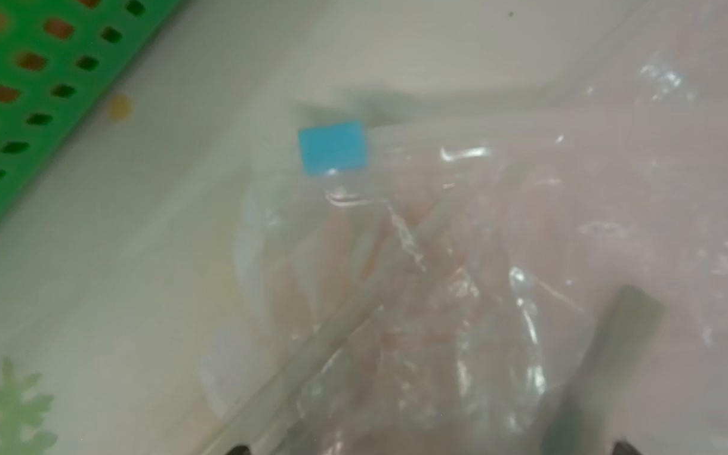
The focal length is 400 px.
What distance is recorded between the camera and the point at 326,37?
0.367ft

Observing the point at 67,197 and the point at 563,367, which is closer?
the point at 563,367

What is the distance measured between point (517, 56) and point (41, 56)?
10.5 cm

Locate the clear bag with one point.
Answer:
(705, 243)

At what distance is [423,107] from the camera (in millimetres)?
107

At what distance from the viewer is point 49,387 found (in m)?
0.119

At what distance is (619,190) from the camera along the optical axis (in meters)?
0.098

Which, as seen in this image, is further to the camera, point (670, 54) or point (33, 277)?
point (33, 277)

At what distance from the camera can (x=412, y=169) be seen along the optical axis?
107mm

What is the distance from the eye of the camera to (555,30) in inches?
4.03

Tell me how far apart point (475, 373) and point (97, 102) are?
0.120m

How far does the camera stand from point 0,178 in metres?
0.105

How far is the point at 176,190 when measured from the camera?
0.116 metres

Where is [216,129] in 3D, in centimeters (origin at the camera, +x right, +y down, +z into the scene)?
(-3.8, -2.4, 11.5)

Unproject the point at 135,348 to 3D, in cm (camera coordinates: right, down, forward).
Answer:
(-5.8, 3.0, 11.6)

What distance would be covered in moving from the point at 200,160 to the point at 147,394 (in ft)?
0.192

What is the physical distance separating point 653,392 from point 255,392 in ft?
0.346
